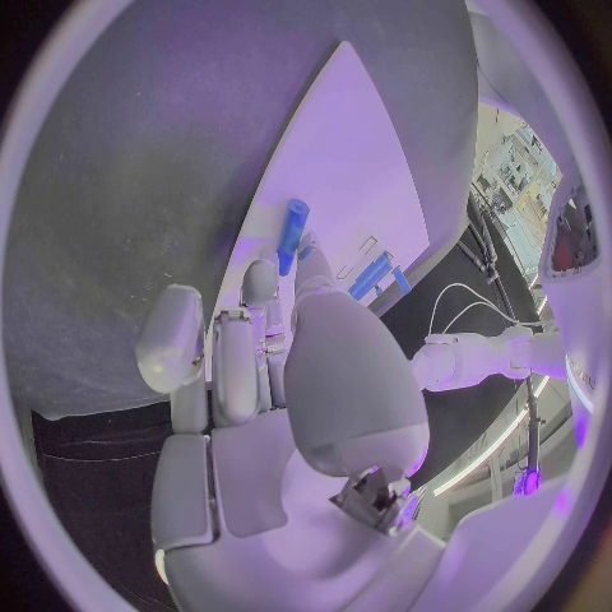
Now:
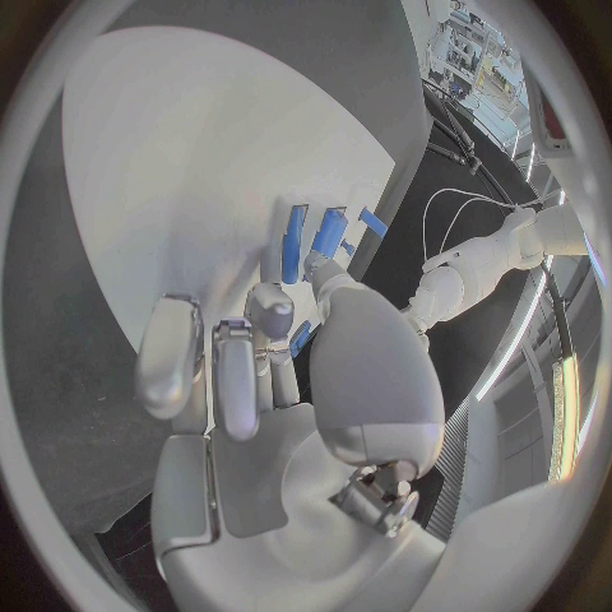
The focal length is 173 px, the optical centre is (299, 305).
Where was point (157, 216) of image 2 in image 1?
[316, 184]
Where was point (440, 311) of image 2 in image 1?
[430, 379]
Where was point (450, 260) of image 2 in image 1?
[449, 342]
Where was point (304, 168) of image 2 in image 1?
[381, 216]
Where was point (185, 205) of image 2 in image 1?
[328, 192]
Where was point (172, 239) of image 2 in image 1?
[311, 204]
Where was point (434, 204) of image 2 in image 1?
[448, 293]
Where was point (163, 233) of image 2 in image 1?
[311, 197]
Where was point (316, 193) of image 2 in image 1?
[379, 235]
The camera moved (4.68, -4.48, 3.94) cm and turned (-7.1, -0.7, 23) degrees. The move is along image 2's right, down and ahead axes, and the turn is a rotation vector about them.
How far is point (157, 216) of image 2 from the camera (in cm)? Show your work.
Match in image 1: (316, 184)
Lens distortion: too large to triangulate
Depth ≈ 5.8 cm
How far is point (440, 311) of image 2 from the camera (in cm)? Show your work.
Match in image 1: (430, 379)
Lens distortion: too large to triangulate
Depth ≈ 28.9 cm
